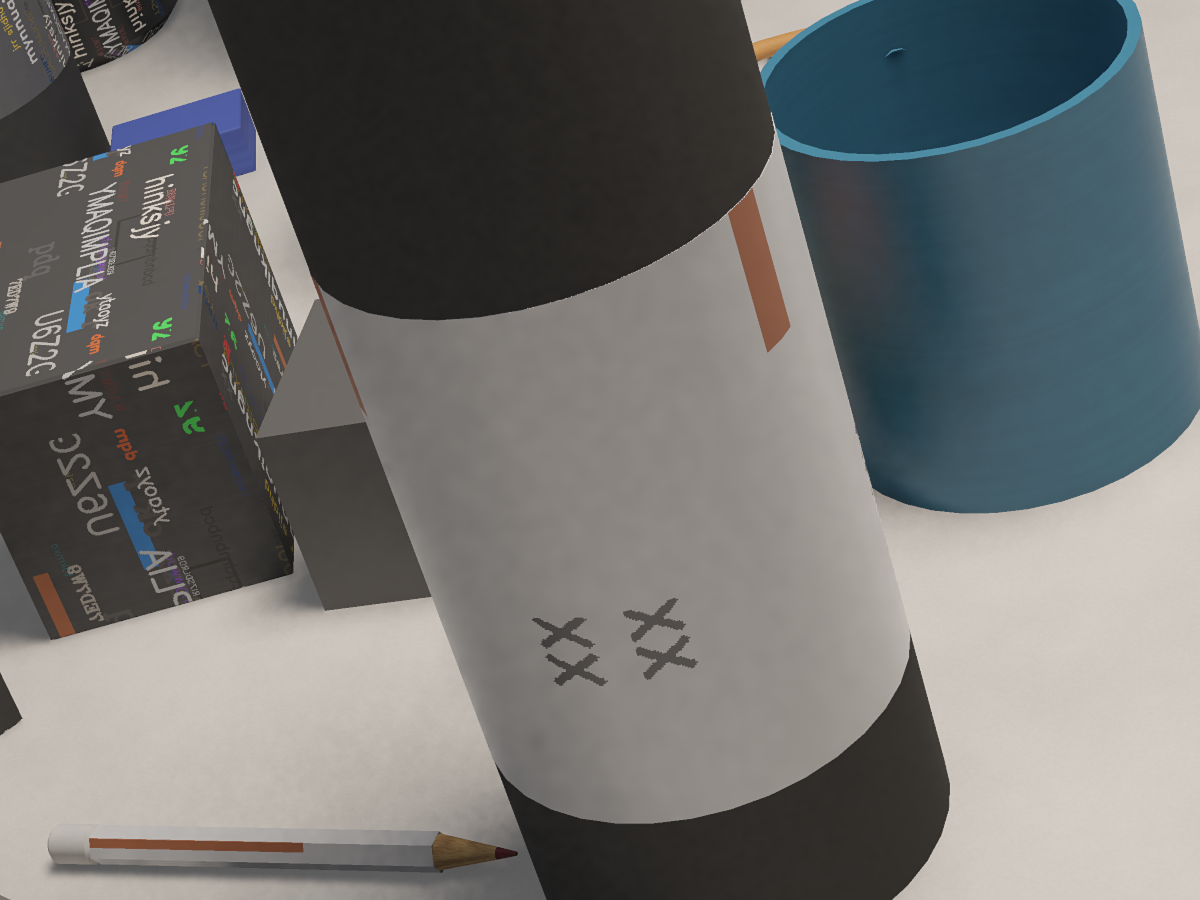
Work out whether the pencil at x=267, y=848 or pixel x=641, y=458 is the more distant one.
It's the pencil at x=267, y=848.
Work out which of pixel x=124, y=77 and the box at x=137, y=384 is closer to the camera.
Closer: the box at x=137, y=384
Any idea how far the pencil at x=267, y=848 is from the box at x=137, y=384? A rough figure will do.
They're about 13 cm apart.
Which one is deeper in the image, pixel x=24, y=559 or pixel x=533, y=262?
That would be pixel x=24, y=559.
